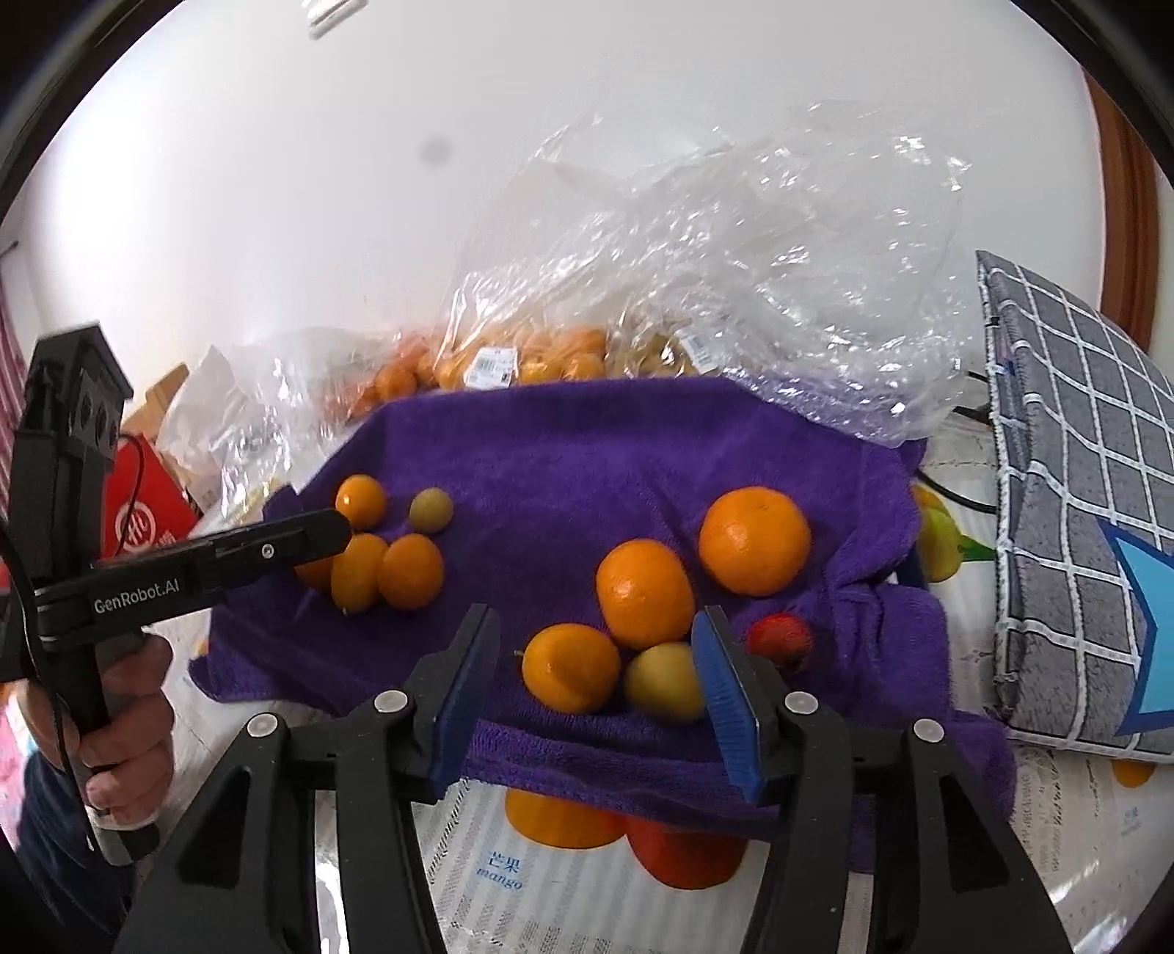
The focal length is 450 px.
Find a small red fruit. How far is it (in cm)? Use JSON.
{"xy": [780, 639], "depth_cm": 13.5}
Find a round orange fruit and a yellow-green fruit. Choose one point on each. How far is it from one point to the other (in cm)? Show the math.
Round orange fruit: pixel (571, 666), depth ≈ 14.0 cm
Yellow-green fruit: pixel (665, 683), depth ≈ 13.4 cm
Gap across the image ≈ 3.0 cm
Depth gap = 14.0 − 13.4 = 0.6 cm
Straight-line distance = √(gap across the image² + depth gap²) = √(3.0² + 0.6²) = 3.1 cm
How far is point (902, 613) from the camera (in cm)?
12.4
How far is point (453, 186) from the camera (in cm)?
36.0
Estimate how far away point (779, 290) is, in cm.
24.0
